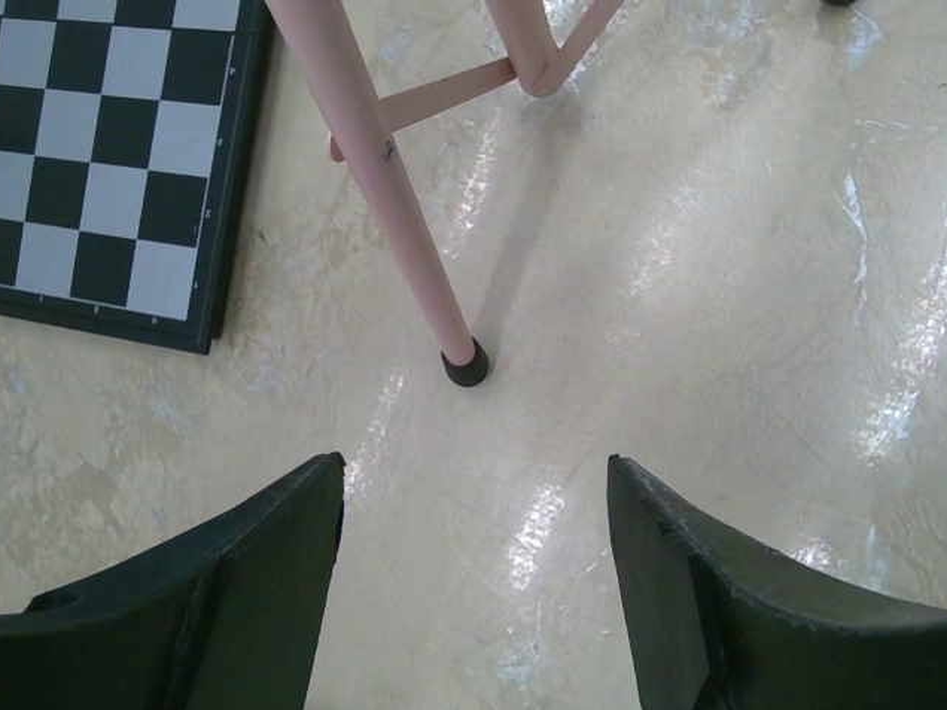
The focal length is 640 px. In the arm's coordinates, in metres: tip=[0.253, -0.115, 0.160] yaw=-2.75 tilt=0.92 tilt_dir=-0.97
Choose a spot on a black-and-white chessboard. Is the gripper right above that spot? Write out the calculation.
Black-and-white chessboard: pixel (57, 222)
Spot straight below the gripper: (571, 433)
Error right in the image ≈ -0.265 m
Error up in the image ≈ 0.104 m
Image right, in the arm's axes = (cos(yaw), sin(yaw)) = (cos(-2.75), sin(-2.75)) = (-0.924, -0.382)
Image up, in the arm's axes = (-sin(yaw), cos(yaw)) = (0.382, -0.924)
Move = error right * image right + error up * image up = -0.265 * (-0.924, -0.382) + 0.104 * (0.382, -0.924) = (0.285, 0.005) m
New position = tip + move = (0.253, -0.115) + (0.285, 0.005) = (0.538, -0.110) m
Length of the move = sqrt(0.285^2 + 0.005^2) = 0.285 m
Lined up (within 0.02 m)? 0.285 >= 0.02, so no
